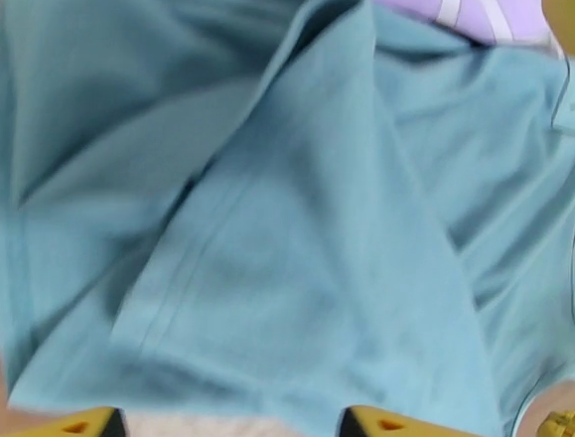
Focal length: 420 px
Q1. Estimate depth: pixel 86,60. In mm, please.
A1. 132 mm.

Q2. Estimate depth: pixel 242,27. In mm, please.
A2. 149 mm.

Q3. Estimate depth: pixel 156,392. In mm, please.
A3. 158 mm.

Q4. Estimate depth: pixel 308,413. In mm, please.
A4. 185 mm.

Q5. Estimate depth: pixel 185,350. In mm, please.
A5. 155 mm.

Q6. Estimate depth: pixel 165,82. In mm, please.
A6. 145 mm.

